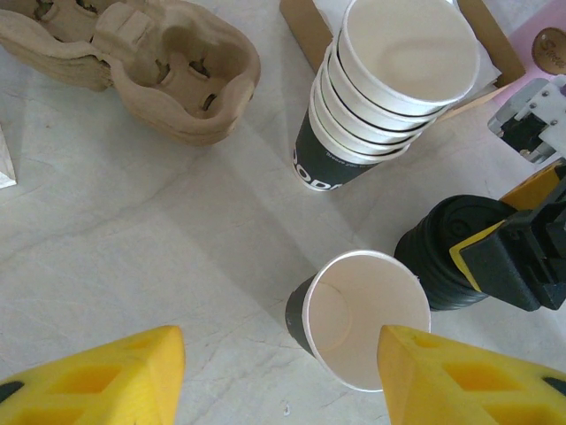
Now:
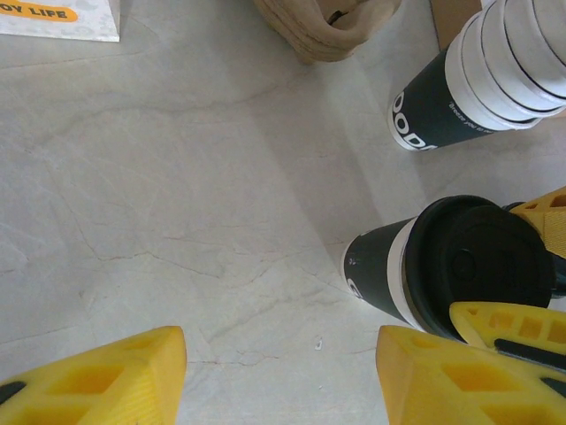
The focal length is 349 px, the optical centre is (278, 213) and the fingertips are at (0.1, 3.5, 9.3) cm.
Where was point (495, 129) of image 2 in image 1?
[373, 163]
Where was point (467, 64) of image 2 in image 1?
[322, 120]
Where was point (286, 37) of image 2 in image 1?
[166, 135]
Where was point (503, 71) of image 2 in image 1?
[348, 122]
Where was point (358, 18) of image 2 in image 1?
[222, 101]
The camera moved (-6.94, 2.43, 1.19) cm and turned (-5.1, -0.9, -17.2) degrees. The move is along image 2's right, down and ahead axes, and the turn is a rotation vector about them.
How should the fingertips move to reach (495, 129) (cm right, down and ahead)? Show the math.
Same point in image 1: (373, 163)
Lens distortion: small
Without the rotation = (373, 163) rotated by (5.1, 0.9, 17.2) degrees = (396, 163)
Parallax in x = 396 − 495 = -99 px
Pixels from centre = 396 − 278 = 118 px
Depth = (focal length × move right − pixels from centre × move ahead) / parallax = (349 × (-6.94) − 118 × 1.19) / (-99) = (-2422.06 − 140.42) / (-99) = -2562.48 / (-99) = 25.9 cm
Right of the camera ≈ 16.4 cm
Down from the camera ≈ -6.3 cm
Offset = (right, down, depth) − fingertips = (16.4, -6.3, 25.9) − (0.1, 3.5, 9.3) = (16.3, -9.8, 16.6) cm
Would the fingertips close on that exact spot? no
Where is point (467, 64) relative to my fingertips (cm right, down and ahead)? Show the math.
Same point in image 1: (322, 120)
Lens distortion: small
Without the rotation = (322, 120) rotated by (5.1, 0.9, 17.2) degrees = (360, 105)
Parallax in x = 360 − 467 = -107 px
Pixels from centre = 360 − 278 = 82 px
Depth = (focal length × move right − pixels from centre × move ahead) / parallax = (349 × (-6.94) − 82 × 1.19) / (-107) = (-2422.06 − 97.58) / (-107) = -2519.64 / (-107) = 23.5 cm
Right of the camera ≈ 12.9 cm
Down from the camera ≈ -10.3 cm
Offset = (right, down, depth) − fingertips = (12.9, -10.3, 23.5) − (0.1, 3.5, 9.3) = (12.8, -13.8, 14.2) cm
Would the fingertips close on that exact spot? no
